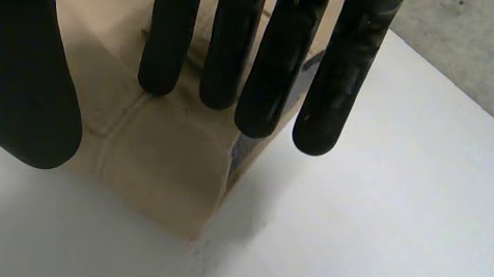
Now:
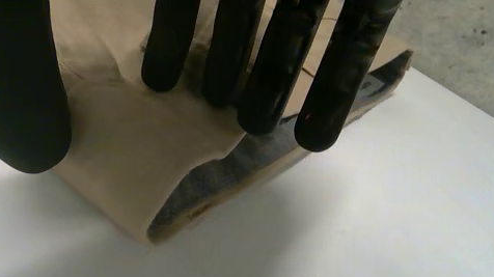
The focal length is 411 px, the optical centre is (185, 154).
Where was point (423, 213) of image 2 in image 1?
[375, 171]
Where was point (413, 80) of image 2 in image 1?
[389, 44]
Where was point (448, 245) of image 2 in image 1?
[391, 199]
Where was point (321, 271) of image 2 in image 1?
[281, 214]
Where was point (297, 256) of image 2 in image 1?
[263, 201]
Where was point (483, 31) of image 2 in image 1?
[460, 2]
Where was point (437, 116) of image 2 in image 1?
[405, 82]
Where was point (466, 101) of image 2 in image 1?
[435, 68]
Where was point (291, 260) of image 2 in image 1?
[257, 204]
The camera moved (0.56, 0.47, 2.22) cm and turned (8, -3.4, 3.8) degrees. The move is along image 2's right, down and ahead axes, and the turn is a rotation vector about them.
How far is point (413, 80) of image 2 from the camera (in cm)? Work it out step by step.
Same point in image 1: (389, 44)
Lens distortion: small
Corrected for the turn = (389, 44) rotated by (-8, 3.4, -3.8) degrees = (408, 87)
Shift in y = 87 − 80 = 7 px, too small to triangulate
Depth by eye ≈ 51.6 cm
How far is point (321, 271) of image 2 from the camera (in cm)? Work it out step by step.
Same point in image 1: (281, 214)
Lens distortion: small
Corrected for the turn = (281, 214) rotated by (-8, 3.4, -3.8) degrees = (316, 268)
Shift in x = 316 − 321 = -5 px, too small to triangulate
Depth by eye ≈ 14.7 cm
